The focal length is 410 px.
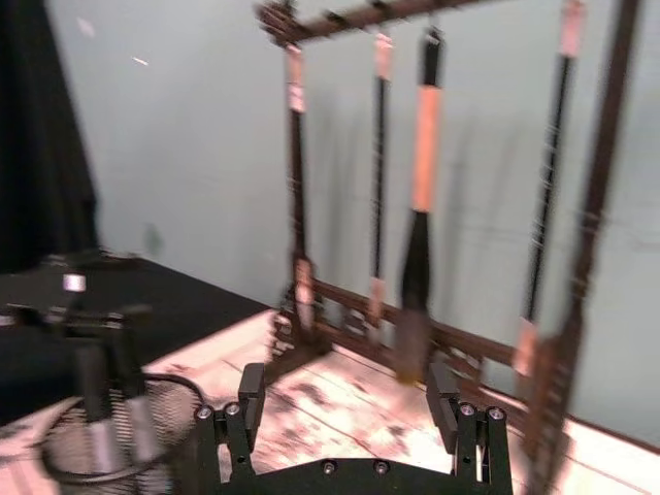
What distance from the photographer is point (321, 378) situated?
1.824 feet

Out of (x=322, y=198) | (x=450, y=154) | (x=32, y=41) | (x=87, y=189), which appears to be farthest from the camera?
(x=87, y=189)

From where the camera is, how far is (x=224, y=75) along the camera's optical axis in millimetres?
735

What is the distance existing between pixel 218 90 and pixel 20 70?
0.566 m

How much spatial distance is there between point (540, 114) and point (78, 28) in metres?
1.060

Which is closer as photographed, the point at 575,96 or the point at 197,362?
the point at 575,96

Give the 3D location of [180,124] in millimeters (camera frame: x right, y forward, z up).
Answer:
(-317, 850, 263)

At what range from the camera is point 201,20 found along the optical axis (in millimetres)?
725

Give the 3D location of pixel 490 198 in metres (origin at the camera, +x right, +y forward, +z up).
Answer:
(0.202, 0.511, 0.064)

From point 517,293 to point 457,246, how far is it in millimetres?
97

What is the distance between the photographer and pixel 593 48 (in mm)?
408

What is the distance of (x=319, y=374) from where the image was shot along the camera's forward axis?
563mm

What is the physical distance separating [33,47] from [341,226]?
0.892 meters

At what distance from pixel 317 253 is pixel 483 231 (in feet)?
1.019

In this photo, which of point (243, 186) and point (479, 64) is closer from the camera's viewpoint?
point (479, 64)

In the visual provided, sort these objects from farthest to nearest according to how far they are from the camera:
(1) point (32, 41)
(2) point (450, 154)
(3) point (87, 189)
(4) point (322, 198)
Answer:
(3) point (87, 189) → (1) point (32, 41) → (4) point (322, 198) → (2) point (450, 154)

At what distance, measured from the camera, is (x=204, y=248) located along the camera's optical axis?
921 millimetres

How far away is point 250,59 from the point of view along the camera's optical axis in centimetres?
69.0

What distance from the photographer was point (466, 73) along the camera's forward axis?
0.484 m

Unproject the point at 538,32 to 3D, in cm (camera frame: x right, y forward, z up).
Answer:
(22.4, 43.2, 23.4)

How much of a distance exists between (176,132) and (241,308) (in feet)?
1.348

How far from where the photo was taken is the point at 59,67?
102.4cm

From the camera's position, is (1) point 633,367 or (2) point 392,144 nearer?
(1) point 633,367
